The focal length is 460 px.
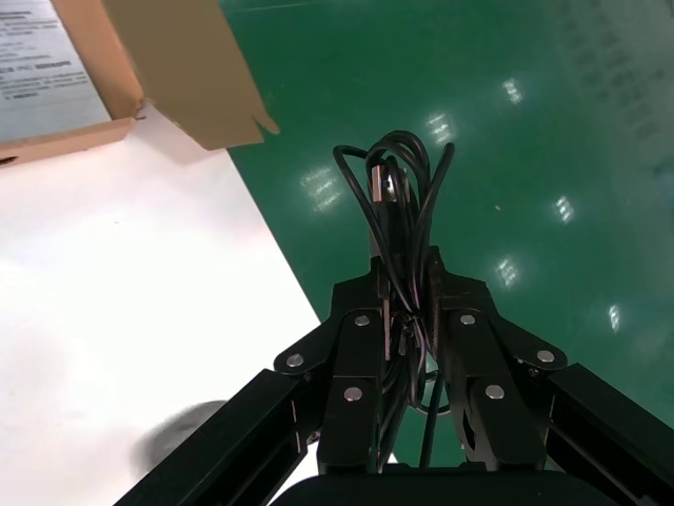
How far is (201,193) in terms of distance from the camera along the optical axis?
44.6 cm

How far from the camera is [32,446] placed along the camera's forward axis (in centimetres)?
33.9

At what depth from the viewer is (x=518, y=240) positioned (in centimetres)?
169.1

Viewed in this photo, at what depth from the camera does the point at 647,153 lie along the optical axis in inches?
95.11

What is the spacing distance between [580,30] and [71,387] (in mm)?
2705

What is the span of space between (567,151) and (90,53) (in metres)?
2.04

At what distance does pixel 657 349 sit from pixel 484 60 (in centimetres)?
159.7

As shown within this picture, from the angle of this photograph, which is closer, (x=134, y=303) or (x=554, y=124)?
(x=134, y=303)

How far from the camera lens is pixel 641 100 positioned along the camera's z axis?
249.3 cm

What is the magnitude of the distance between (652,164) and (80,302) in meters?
2.89

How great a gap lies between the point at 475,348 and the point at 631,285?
2.41 metres

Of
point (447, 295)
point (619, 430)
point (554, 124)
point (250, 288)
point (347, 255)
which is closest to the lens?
point (619, 430)

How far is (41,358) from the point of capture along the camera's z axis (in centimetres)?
35.1

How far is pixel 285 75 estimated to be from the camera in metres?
1.33

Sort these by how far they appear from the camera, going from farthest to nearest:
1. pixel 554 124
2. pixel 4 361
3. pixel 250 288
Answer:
pixel 554 124 > pixel 250 288 > pixel 4 361

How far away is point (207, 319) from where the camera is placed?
426mm

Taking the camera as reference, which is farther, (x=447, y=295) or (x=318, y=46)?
(x=318, y=46)

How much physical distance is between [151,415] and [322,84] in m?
1.20

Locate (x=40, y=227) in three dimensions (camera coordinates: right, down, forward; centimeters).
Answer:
(-22.4, -1.9, 36.7)

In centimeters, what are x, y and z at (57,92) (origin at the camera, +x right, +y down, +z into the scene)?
(-22.2, -12.8, 38.6)

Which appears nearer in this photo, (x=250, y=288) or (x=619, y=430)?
(x=619, y=430)

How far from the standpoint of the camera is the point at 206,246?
438 mm

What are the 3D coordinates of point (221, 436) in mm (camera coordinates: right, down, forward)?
(-20, 32, 81)
